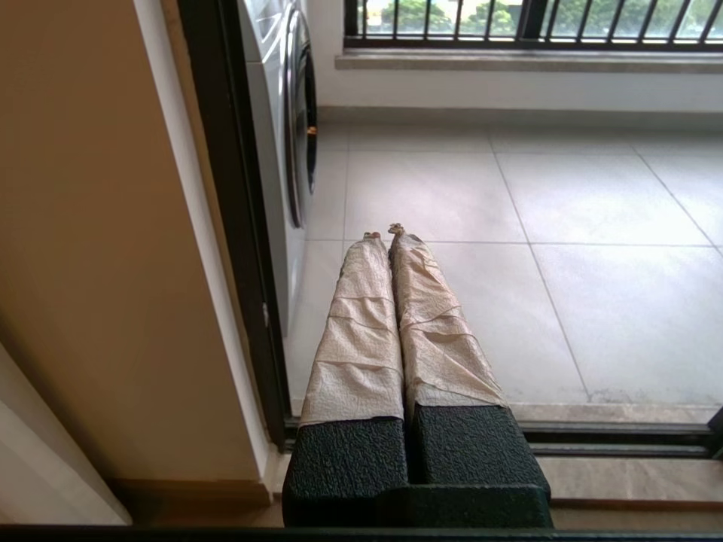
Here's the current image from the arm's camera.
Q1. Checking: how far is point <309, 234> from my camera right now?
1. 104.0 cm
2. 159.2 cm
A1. 2.

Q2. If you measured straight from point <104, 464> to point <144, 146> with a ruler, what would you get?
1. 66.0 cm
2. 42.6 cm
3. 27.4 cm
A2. 1.

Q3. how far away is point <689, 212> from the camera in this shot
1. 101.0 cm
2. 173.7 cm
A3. 2.

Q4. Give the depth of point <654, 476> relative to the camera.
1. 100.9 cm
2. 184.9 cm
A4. 1.

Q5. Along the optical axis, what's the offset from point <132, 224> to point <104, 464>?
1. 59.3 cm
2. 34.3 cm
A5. 2.

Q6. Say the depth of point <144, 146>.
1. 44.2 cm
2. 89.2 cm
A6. 1.

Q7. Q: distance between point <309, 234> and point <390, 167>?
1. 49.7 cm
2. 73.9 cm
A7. 1.

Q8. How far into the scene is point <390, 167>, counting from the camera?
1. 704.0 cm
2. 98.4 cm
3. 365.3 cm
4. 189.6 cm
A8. 4.

